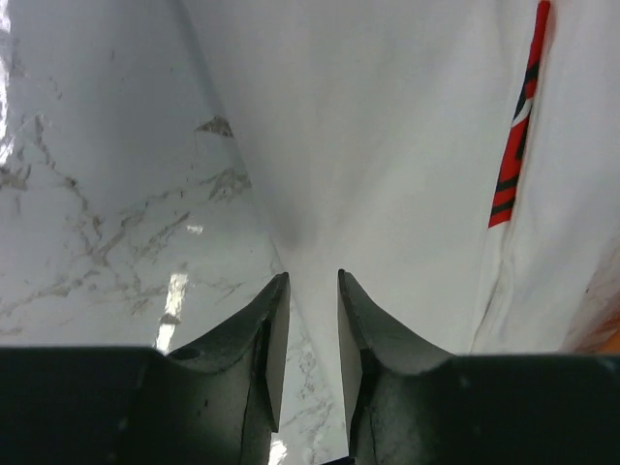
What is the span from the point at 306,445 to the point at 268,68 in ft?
1.014

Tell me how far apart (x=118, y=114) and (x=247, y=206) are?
0.056 m

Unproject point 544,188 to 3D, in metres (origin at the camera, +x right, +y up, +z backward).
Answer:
(0.140, 0.028, -0.230)

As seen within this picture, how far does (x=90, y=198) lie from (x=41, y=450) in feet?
0.363

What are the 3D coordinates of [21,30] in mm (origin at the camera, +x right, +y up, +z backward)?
(-71, 49, -91)

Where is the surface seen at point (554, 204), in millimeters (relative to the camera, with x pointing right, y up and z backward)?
(158, 19, -249)

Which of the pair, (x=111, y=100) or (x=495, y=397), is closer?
(x=495, y=397)

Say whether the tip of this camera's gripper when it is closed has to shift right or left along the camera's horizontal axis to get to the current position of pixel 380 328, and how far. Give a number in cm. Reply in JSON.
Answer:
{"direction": "right", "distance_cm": 1.7}

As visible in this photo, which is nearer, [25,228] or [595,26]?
[25,228]

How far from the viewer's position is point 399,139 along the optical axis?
16.1cm

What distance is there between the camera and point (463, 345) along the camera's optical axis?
0.318m

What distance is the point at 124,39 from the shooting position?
101 mm

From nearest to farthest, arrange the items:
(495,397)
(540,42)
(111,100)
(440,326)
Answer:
1. (495,397)
2. (111,100)
3. (540,42)
4. (440,326)

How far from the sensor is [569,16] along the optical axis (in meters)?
0.158

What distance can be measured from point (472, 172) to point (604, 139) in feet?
0.334

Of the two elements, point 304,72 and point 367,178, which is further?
point 367,178

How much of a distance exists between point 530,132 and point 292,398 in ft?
0.719

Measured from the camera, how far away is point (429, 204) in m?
0.195

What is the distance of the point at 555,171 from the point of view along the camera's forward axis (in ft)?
0.734

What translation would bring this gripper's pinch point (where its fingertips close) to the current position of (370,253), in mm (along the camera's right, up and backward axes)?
(30, 9, -48)

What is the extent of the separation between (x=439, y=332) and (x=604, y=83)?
0.187m

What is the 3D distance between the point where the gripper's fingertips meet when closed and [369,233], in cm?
5.2

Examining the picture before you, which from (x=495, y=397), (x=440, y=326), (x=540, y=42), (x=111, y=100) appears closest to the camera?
(x=495, y=397)

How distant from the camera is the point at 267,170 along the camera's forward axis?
0.472 feet

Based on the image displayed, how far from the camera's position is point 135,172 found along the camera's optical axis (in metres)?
0.124

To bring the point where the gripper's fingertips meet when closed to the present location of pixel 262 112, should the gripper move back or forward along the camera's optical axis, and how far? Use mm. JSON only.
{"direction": "back", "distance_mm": 20}

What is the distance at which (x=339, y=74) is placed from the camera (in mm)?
132
